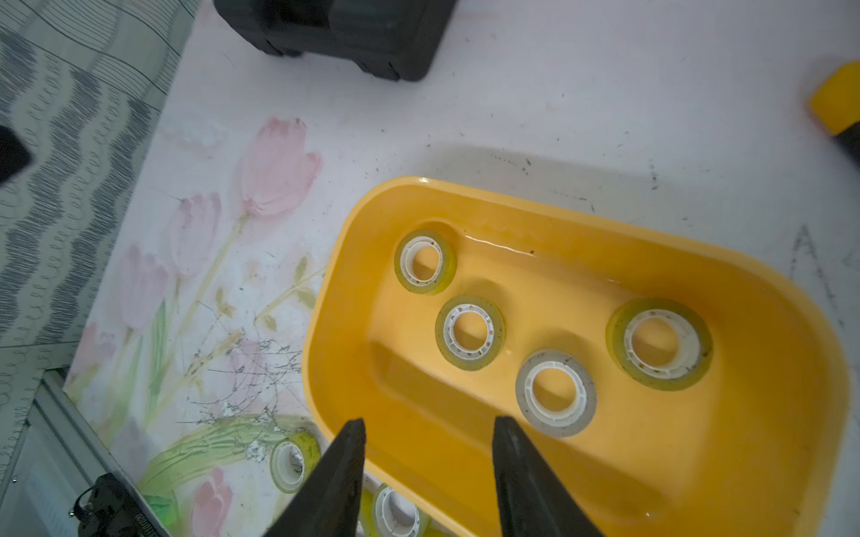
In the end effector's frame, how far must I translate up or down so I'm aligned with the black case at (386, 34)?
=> up by 13.1 cm
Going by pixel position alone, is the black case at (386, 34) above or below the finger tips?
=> above
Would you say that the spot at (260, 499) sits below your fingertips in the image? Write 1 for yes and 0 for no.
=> 1
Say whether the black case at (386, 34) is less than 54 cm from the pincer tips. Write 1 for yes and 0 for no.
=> 1
